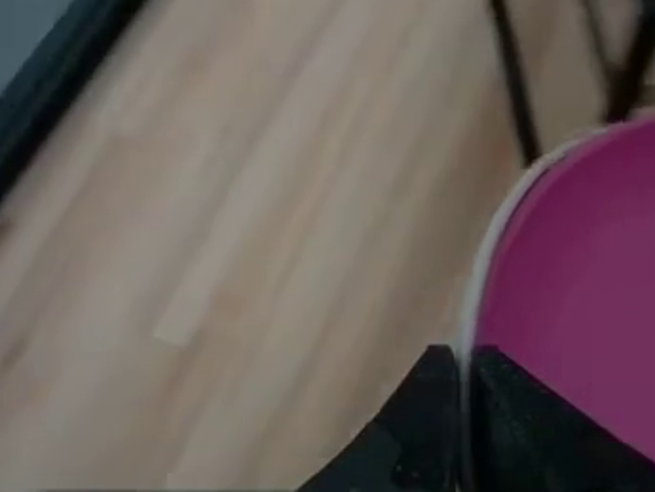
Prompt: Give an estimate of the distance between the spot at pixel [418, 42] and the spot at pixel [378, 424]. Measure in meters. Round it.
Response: My estimate is 0.36 m.

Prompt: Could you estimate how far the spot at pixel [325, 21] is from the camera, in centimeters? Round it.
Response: It's 42 cm away.

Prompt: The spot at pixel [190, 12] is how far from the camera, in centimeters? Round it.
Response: 45 cm from the camera.

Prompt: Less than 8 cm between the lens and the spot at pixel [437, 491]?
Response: Yep

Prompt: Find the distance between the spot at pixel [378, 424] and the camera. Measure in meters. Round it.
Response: Looks like 0.07 m.

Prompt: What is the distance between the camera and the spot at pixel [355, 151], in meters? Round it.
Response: 0.37 m from the camera.

